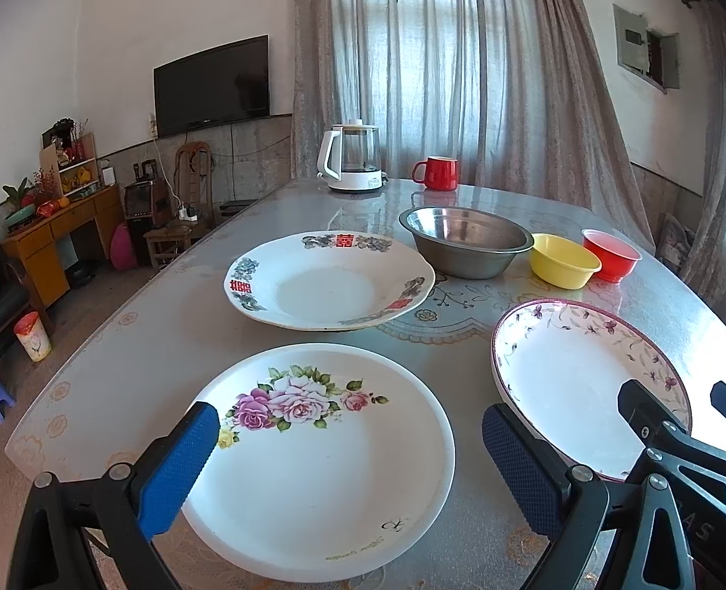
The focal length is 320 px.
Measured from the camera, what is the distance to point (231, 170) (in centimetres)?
202.6

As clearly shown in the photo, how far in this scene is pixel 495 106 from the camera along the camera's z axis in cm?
154.7

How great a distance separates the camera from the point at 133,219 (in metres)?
2.054

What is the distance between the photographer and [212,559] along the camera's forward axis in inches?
4.15

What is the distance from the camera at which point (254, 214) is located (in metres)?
0.588

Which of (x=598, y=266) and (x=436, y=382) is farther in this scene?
(x=598, y=266)

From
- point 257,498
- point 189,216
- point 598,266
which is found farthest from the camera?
point 189,216

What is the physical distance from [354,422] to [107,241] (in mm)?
2992

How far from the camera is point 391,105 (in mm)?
1658

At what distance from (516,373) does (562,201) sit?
1.815 meters

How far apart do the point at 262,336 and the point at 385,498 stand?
177 millimetres

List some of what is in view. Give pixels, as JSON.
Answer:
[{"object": "desk", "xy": [53, 239]}]

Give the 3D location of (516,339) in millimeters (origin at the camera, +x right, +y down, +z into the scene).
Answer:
(134, 37, 252)

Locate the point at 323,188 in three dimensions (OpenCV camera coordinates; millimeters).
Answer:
(-98, -272, 776)

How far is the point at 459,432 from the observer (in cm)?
18.6

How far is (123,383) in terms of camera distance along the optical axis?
0.204 metres

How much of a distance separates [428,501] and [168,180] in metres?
2.689

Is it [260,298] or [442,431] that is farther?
[260,298]
